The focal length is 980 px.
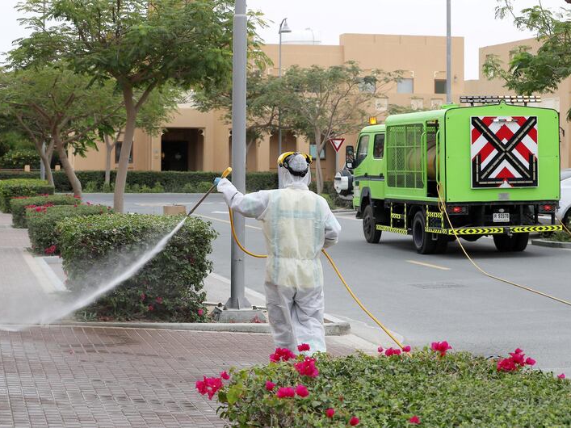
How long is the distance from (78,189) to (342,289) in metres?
15.1

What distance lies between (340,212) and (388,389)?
33814mm

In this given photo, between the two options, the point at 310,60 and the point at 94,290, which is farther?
the point at 310,60

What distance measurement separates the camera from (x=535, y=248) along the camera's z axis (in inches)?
846

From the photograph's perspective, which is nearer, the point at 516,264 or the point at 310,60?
the point at 516,264

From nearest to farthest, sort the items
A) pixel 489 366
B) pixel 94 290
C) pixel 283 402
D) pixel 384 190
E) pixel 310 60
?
1. pixel 283 402
2. pixel 489 366
3. pixel 94 290
4. pixel 384 190
5. pixel 310 60

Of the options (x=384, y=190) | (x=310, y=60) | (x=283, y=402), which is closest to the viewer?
(x=283, y=402)

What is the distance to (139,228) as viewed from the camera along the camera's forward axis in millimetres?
10665

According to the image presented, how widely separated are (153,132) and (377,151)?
3371 cm

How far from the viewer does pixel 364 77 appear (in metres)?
46.5

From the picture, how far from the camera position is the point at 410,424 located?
4.12m

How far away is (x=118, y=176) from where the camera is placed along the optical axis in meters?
20.4

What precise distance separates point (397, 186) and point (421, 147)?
1.42m

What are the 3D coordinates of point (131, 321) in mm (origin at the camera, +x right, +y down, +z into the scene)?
(-1660, 1160, 10563)

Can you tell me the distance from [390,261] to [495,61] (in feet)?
29.6

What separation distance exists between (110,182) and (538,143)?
4342cm

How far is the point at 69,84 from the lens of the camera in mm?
27957

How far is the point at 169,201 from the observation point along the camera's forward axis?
1939 inches

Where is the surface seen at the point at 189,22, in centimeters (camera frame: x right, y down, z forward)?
(-174, -347, 1776)

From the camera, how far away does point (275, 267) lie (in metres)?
6.70

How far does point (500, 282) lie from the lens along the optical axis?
49.9 ft

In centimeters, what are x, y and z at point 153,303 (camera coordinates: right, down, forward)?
(-144, 98, 1074)

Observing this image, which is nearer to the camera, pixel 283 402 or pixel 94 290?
pixel 283 402
